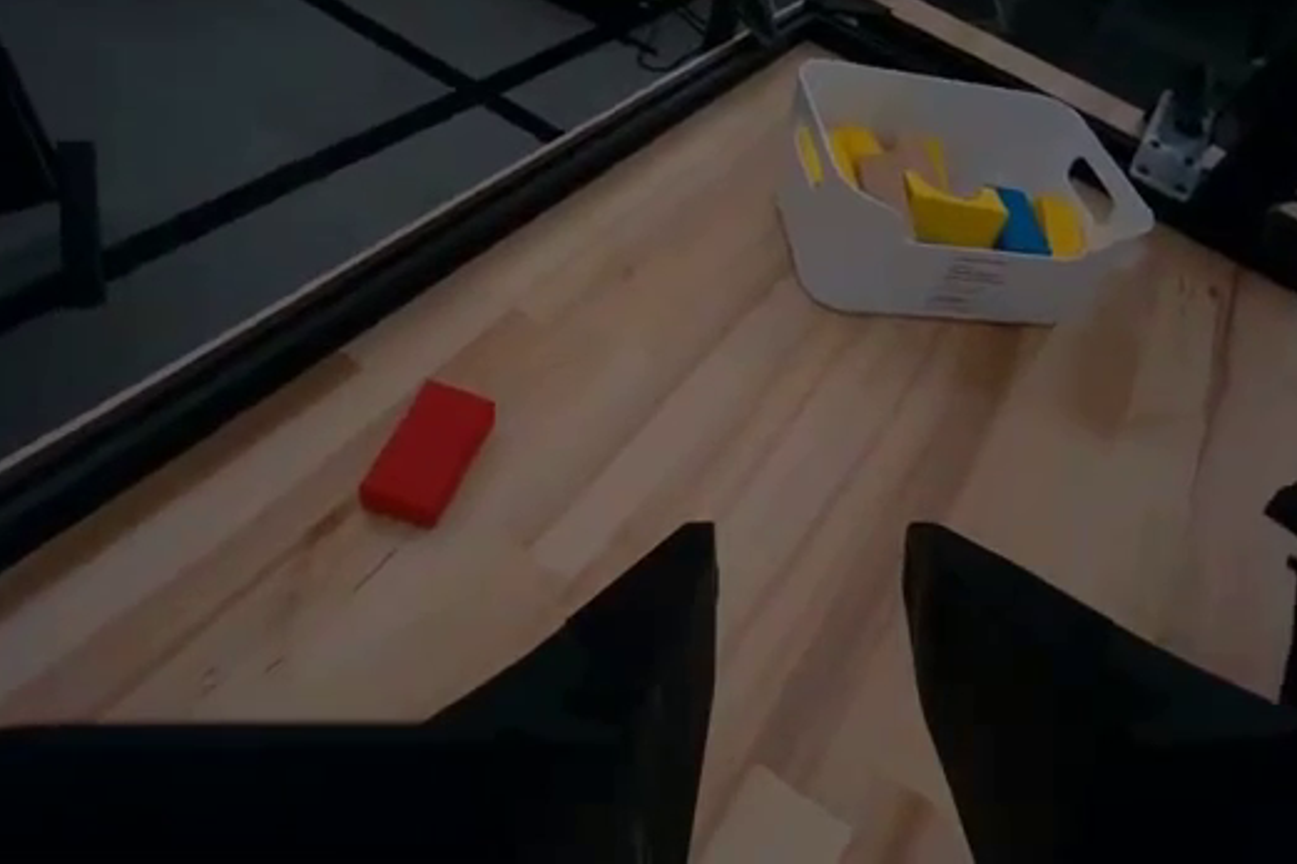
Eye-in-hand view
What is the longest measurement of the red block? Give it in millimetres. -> ~62 mm
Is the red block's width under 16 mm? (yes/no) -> No
